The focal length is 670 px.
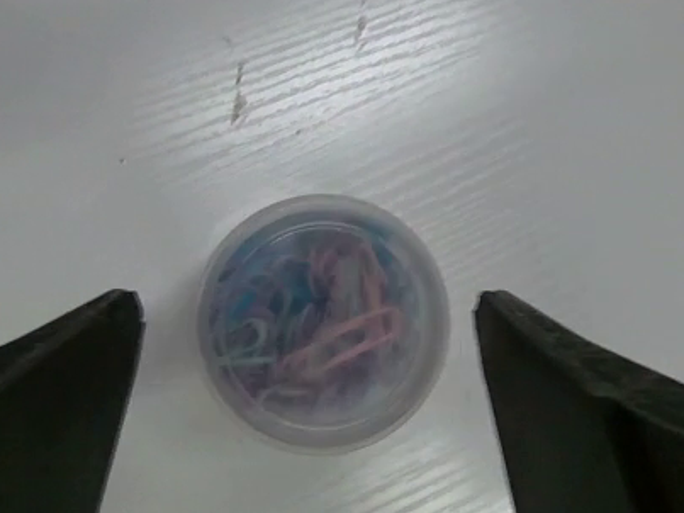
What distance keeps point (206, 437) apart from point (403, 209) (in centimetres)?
9.0

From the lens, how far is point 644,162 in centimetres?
21.7

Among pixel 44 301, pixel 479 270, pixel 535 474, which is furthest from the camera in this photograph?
pixel 479 270

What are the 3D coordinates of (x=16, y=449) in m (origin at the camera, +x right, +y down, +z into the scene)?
(-0.048, 0.028, 0.096)

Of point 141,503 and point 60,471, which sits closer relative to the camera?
point 60,471

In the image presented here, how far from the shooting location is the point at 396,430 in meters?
0.206

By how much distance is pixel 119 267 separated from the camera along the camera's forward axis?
0.190 m

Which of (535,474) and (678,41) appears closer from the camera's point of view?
(535,474)

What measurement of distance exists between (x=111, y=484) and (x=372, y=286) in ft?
0.313

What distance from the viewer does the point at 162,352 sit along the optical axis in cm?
19.3

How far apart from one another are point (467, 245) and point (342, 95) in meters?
0.060

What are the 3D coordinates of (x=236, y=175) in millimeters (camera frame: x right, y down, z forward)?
(-31, -24, 194)

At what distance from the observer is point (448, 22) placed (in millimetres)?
203

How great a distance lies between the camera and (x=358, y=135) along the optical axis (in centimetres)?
20.0

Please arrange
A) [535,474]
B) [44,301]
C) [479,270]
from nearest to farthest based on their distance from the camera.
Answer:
[535,474] → [44,301] → [479,270]

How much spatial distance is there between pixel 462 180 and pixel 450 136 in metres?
0.014

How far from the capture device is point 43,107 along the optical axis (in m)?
0.184

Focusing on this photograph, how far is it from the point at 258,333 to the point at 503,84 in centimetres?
10.8

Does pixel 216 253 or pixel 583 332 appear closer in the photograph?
pixel 216 253

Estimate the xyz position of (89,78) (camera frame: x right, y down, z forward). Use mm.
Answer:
(-72, -51, 186)

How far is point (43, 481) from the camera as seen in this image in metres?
0.106

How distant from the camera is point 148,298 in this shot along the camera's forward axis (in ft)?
0.629

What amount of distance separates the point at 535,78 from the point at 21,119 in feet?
0.508
